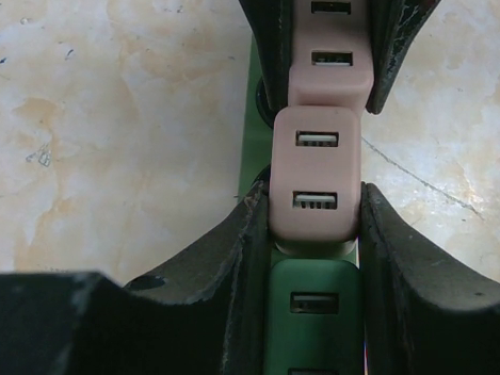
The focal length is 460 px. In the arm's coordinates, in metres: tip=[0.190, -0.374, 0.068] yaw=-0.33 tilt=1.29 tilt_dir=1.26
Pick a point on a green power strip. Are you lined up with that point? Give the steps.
Green power strip: at (316, 327)
Going straight down, the gripper lands at: (315, 195)
Error right in the image: about 0.002 m
Error up in the image: about -0.040 m
Image right, in the arm's axes = (cos(yaw), sin(yaw)) = (cos(-0.33), sin(-0.33)) = (0.946, -0.324)
Image up, in the arm's axes = (-sin(yaw), cos(yaw)) = (0.324, 0.946)
Move = error right * image right + error up * image up = 0.002 * (0.946, -0.324) + (-0.040) * (0.324, 0.946) = (-0.011, -0.038) m
New position = tip + move = (0.190, -0.374) + (-0.011, -0.038) = (0.179, -0.412) m
Distance to move = sqrt((-0.011)^2 + (-0.038)^2) = 0.040 m
Lined up (within 0.02 m)? 0.040 >= 0.02, so no
